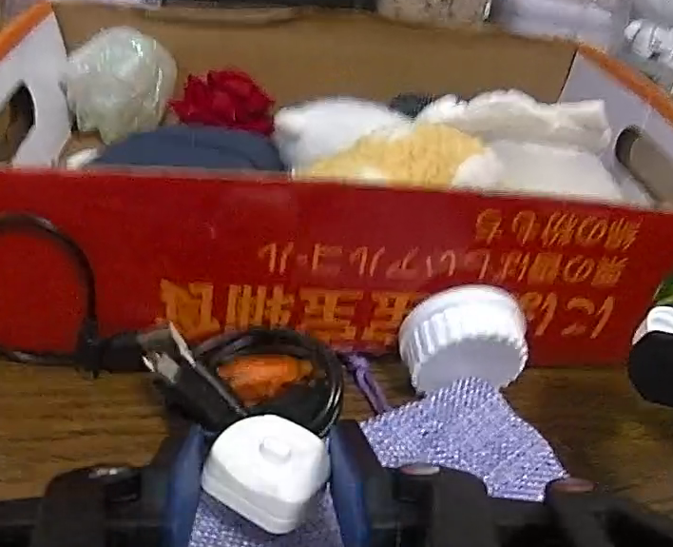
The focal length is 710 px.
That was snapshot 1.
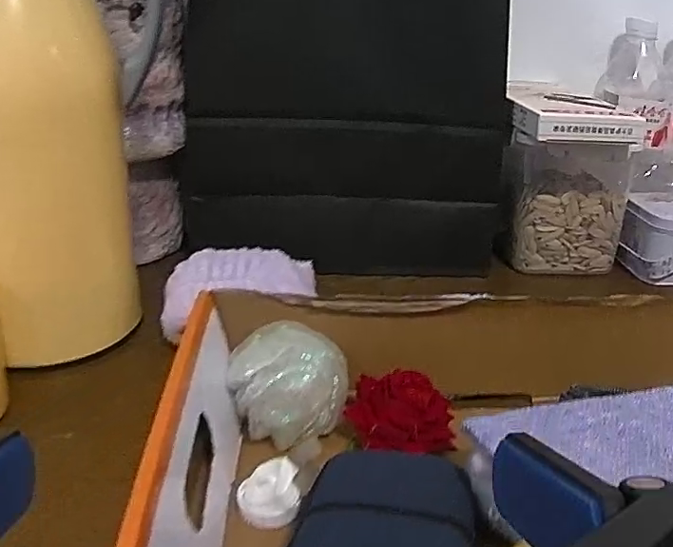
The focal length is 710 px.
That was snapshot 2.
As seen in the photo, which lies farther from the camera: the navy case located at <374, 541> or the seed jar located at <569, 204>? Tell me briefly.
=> The seed jar, I'd say.
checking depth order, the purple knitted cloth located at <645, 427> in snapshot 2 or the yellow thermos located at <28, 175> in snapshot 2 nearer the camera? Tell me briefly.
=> The purple knitted cloth is nearer the lens.
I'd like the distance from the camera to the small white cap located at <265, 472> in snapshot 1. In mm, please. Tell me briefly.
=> Maybe 140 millimeters.
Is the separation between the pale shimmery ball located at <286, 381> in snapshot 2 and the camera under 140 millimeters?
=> No
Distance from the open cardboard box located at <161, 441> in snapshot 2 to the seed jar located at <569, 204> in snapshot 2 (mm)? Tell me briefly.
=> About 430 millimeters apart.
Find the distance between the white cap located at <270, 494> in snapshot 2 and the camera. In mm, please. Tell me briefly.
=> Approximately 306 millimeters.
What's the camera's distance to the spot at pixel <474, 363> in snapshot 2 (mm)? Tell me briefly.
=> Roughly 399 millimeters from the viewpoint.
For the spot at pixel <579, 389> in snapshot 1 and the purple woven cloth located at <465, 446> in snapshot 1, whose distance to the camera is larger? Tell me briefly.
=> The spot at pixel <579, 389> in snapshot 1.
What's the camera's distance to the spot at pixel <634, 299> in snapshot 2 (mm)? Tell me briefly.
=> I'd estimate 389 millimeters.
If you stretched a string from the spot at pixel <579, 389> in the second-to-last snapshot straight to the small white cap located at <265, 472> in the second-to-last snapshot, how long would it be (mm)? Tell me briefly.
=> My estimate is 144 millimeters.
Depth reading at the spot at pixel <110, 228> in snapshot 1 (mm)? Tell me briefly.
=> 192 millimeters.
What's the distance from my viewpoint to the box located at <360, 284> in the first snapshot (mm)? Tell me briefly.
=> The box located at <360, 284> in the first snapshot sits about 214 millimeters away.
